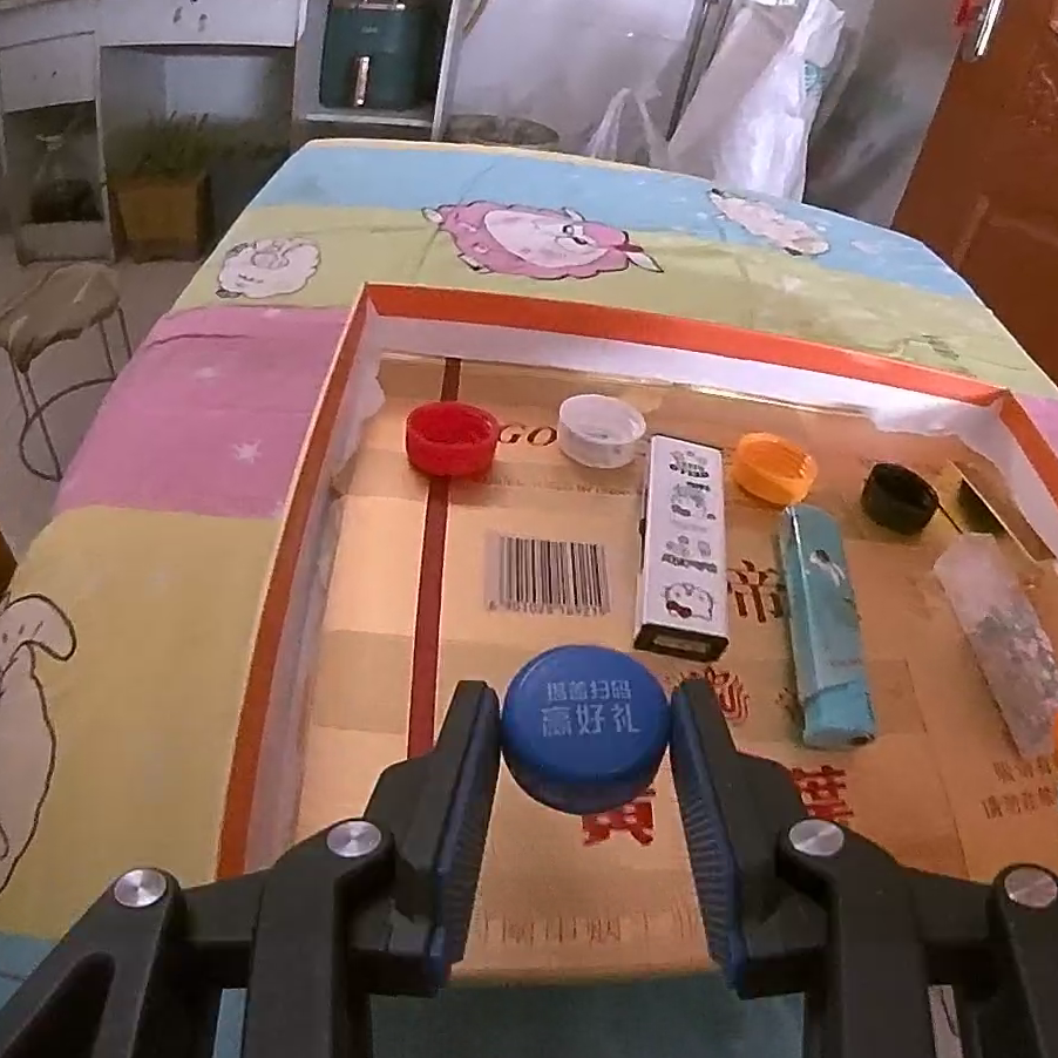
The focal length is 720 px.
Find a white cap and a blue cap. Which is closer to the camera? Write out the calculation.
White cap: at (602, 432), depth: about 24.7 cm
Blue cap: at (587, 725), depth: about 11.5 cm
Compare the depths: 11.5 < 24.7
Closer: blue cap
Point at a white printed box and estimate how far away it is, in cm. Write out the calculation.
Position in the image: (684, 564)
Edges: (640, 545), (725, 550)
Apparent span = sqrt((725 - 640)^2 + (550 - 545)^2) = 85 px
Physical span: about 2.6 cm
Depth = focal length * physical span / apparent span = 720 * 2.6 / 85 = 22.0 cm
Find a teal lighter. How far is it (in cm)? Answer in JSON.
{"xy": [825, 629], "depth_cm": 19.9}
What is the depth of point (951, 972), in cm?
6.3
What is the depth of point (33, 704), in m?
0.14
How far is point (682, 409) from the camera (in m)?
0.28
